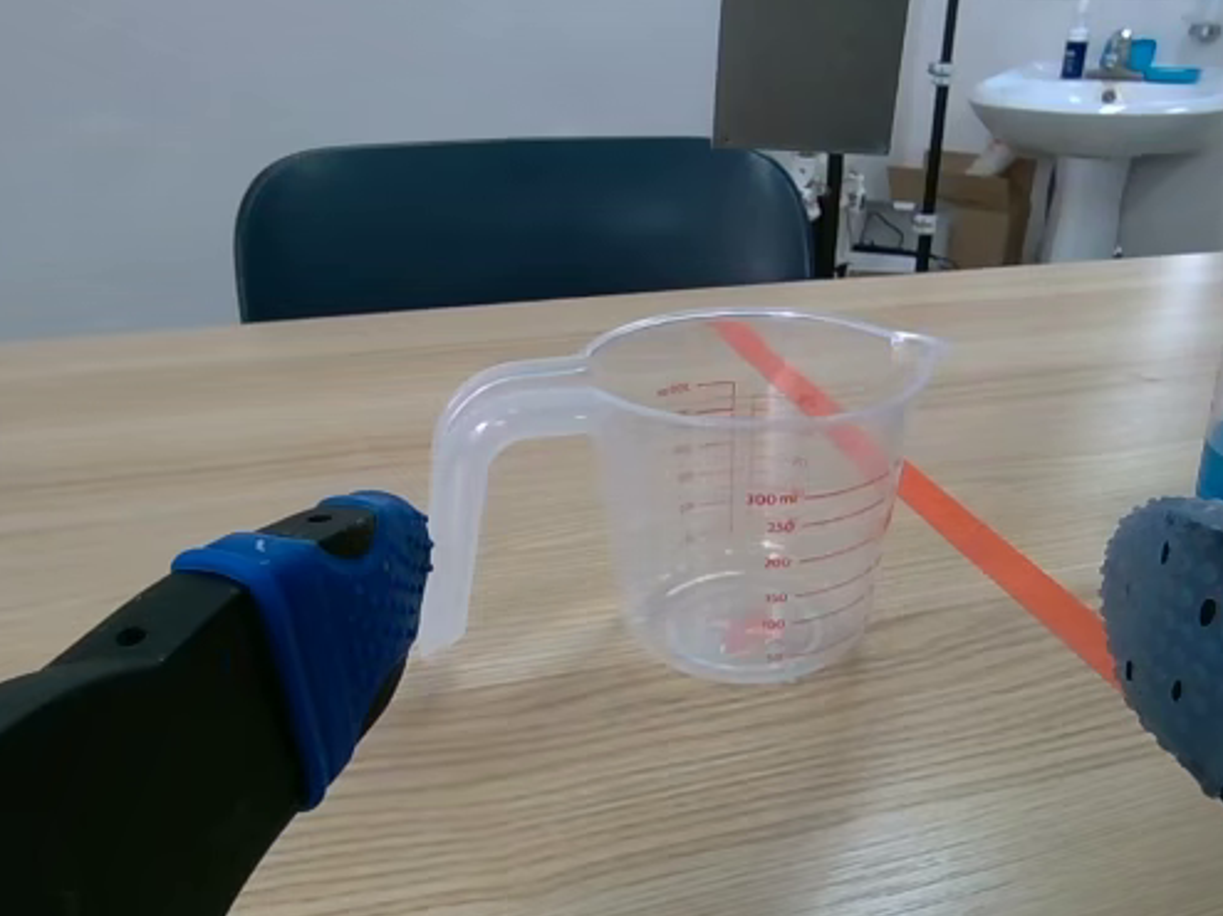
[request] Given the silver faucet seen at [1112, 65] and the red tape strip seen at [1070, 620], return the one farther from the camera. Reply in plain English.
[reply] The silver faucet, it's more distant.
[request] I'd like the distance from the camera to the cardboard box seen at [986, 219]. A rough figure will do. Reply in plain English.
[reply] Roughly 254 cm.
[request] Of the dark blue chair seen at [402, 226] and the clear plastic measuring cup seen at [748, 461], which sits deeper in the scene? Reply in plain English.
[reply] The dark blue chair, it's more distant.
